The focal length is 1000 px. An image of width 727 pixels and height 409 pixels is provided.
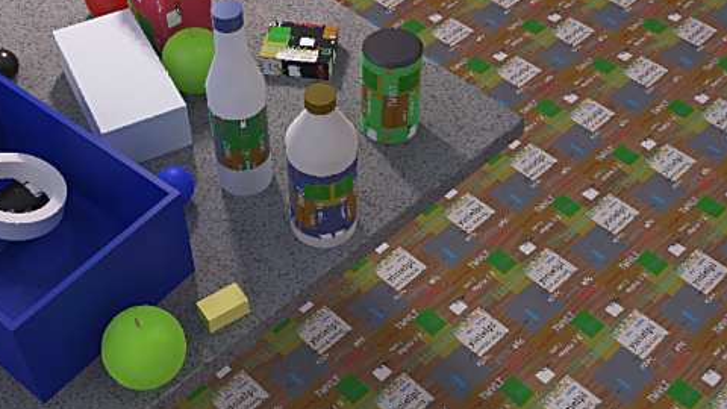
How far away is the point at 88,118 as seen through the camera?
1.136 metres

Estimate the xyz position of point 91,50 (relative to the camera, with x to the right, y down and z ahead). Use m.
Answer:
(-0.318, -0.180, 1.150)

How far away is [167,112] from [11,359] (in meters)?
0.327

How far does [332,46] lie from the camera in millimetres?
1209

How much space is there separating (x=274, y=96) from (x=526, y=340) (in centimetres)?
78.1

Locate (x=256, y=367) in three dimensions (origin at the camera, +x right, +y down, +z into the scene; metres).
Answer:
(-0.184, 0.281, 1.715)

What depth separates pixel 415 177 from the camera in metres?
1.105

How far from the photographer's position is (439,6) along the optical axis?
2377 mm

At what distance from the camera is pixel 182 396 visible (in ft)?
3.101

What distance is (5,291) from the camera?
3.255 feet

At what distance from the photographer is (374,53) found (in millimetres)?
1056

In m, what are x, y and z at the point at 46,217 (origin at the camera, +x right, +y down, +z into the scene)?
(-0.310, 0.013, 0.960)

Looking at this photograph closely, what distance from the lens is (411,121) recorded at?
112.0 centimetres

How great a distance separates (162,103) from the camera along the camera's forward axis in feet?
3.579

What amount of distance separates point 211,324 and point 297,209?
0.480 ft
